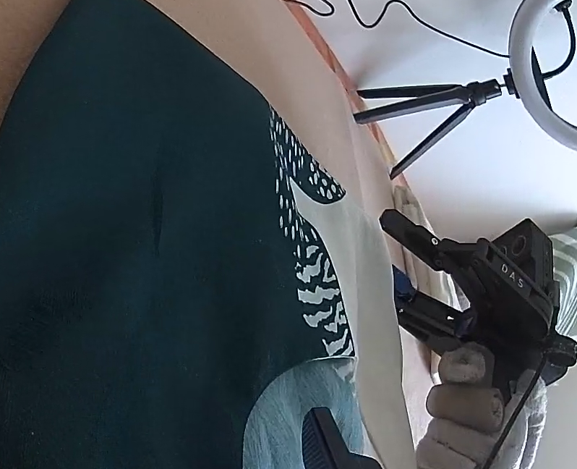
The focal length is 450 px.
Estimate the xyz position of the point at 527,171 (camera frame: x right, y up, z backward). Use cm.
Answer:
(45.3, 13.2, -75.3)

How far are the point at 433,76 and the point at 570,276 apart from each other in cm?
57.4

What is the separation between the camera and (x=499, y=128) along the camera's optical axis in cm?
67.1

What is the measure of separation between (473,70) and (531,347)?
48.0cm

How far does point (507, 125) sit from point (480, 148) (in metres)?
0.067

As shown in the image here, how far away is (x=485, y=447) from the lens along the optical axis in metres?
0.210

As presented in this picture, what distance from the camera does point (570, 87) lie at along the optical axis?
0.560 metres

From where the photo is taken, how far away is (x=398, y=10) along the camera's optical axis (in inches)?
20.27

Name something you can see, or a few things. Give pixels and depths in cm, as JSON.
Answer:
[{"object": "small black tripod", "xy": [482, 93], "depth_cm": 52.2}, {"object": "grey-white glove", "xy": [458, 402], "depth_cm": 23.7}]

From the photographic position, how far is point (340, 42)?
1.825 ft

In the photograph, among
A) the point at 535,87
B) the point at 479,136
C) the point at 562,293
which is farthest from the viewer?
the point at 562,293

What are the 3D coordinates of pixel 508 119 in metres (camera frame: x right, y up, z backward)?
(0.363, 0.197, -0.654)

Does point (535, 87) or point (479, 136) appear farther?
point (479, 136)

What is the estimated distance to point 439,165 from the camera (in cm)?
75.2

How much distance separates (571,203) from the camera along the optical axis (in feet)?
2.686

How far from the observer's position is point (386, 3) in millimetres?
507

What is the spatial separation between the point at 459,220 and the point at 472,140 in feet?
0.746
